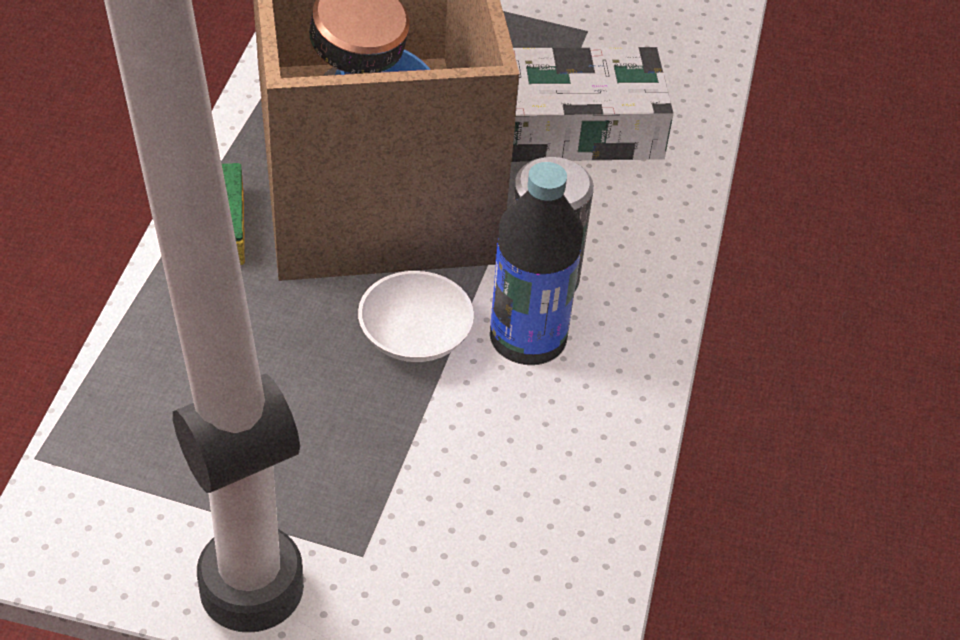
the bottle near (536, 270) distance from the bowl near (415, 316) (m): 0.15
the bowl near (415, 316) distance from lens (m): 1.35
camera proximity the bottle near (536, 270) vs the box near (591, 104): bottle
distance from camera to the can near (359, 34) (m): 1.34
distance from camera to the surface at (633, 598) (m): 1.18
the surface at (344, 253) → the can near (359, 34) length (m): 0.19
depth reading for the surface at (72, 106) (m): 2.60
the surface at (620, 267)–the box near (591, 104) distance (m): 0.17
